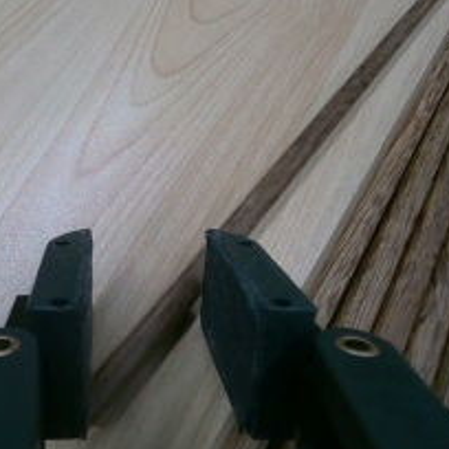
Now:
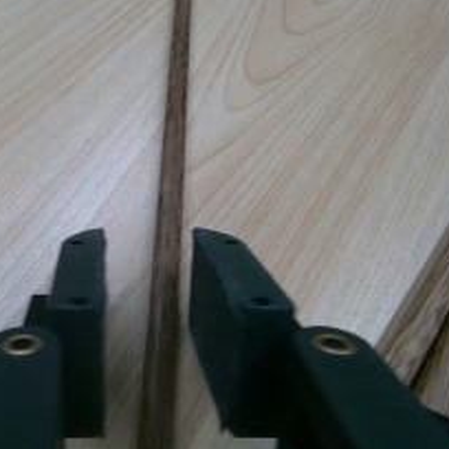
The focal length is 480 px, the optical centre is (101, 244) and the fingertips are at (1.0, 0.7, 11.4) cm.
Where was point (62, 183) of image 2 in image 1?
out of view
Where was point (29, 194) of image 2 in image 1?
out of view
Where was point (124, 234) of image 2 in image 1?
[28, 239]
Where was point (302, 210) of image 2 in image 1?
[206, 204]
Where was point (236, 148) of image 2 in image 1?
[142, 144]
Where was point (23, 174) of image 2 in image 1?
out of view
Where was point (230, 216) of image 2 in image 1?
[134, 215]
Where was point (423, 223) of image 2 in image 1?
[322, 211]
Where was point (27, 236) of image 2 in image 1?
out of view
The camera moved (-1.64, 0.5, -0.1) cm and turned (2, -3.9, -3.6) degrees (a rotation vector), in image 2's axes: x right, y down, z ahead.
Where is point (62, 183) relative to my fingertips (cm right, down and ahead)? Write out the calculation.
Same point in image 1: out of view, so can't triangulate
Depth ≈ 13.2 cm
Right of the camera = (x - centre x) × depth / focal length = (62 - 101) × 13.2 / 480 = -1.1 cm
Down from the camera = (y - centre y) × depth / focal length = (183 - 244) × 13.2 / 480 = -1.7 cm
Offset = (right, down, depth) - fingertips = (-1.1, -1.7, 13.2) - (1.0, 0.7, 11.4) = (-2.1, -2.4, 1.8) cm
Between the fingers? no
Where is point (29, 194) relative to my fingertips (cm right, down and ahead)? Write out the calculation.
Same point in image 1: out of view, so can't triangulate
Depth ≈ 13.1 cm
Right of the camera = (x - centre x) × depth / focal length = (29 - 101) × 13.1 / 480 = -2.0 cm
Down from the camera = (y - centre y) × depth / focal length = (194 - 244) × 13.1 / 480 = -1.4 cm
Offset = (right, down, depth) - fingertips = (-2.0, -1.4, 13.1) - (1.0, 0.7, 11.4) = (-3.0, -2.1, 1.7) cm
Between the fingers? no
